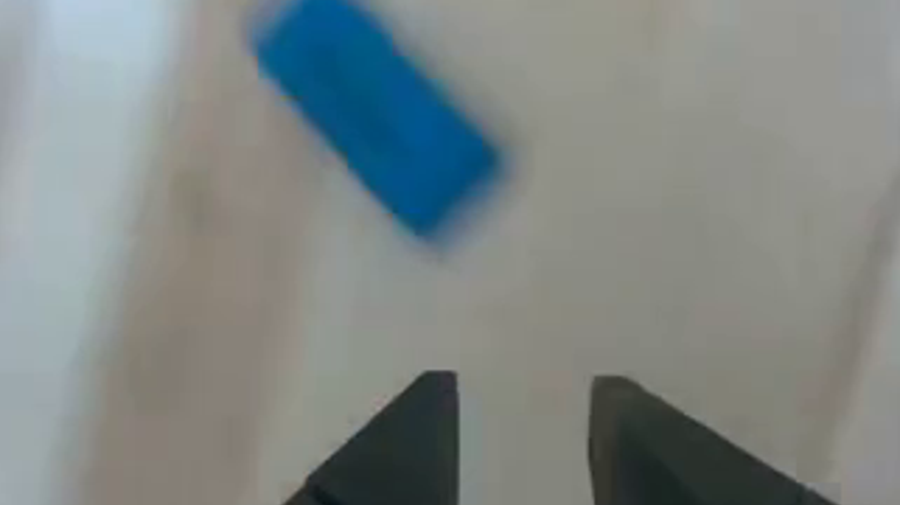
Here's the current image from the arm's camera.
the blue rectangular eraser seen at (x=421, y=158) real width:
0.8 inches
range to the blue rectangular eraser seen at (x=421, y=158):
6.0 inches
